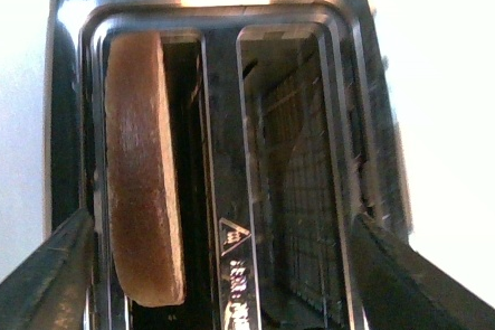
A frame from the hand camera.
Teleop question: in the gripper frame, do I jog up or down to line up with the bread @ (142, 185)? down
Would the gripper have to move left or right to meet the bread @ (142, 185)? left
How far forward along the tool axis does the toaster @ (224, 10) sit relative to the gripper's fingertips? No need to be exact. 120 millimeters
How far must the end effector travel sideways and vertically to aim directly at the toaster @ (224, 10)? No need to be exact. right: 10 millimeters / up: 16 millimeters
